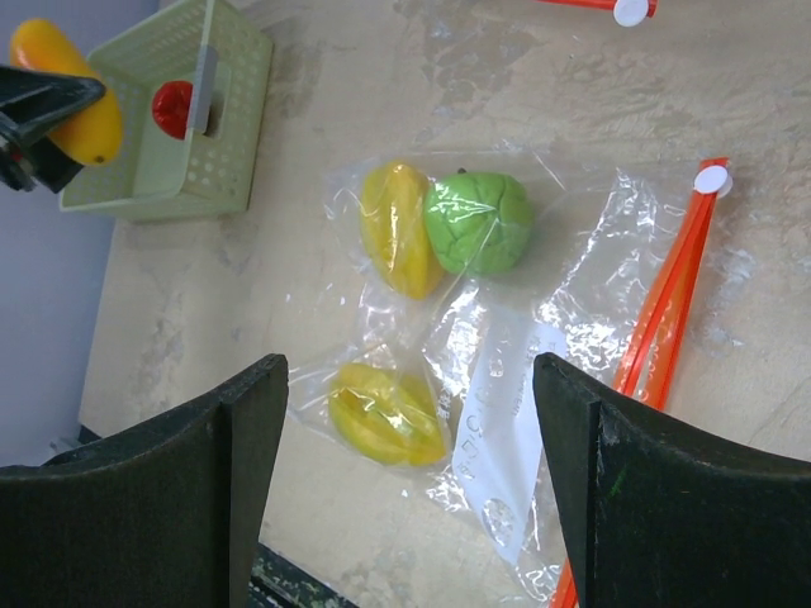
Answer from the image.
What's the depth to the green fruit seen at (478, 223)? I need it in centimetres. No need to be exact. 29 centimetres
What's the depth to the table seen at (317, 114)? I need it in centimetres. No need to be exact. 48 centimetres
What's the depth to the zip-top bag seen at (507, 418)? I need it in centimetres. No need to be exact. 28 centimetres
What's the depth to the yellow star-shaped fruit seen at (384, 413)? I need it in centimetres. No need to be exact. 33 centimetres
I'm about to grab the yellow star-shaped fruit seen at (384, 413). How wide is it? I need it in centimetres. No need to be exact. 6 centimetres
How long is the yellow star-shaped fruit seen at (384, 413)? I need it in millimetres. 85 millimetres
